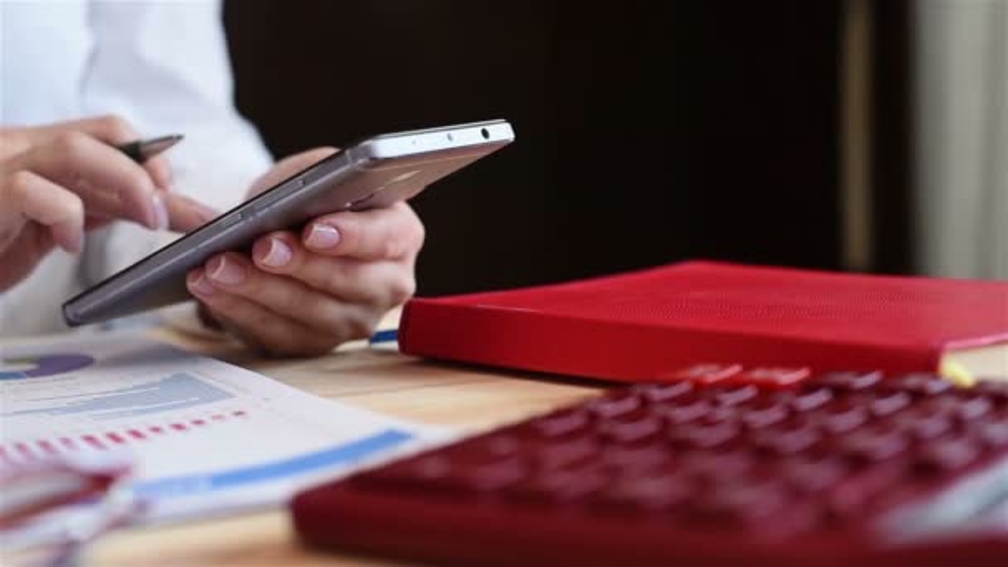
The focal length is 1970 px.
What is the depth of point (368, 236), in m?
0.646
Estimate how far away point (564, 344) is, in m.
0.584
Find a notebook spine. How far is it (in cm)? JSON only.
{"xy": [624, 344], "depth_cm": 56.9}
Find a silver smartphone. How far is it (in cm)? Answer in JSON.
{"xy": [292, 209], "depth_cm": 59.1}
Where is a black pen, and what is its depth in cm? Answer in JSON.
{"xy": [148, 146], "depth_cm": 71.2}
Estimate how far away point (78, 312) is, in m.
0.636
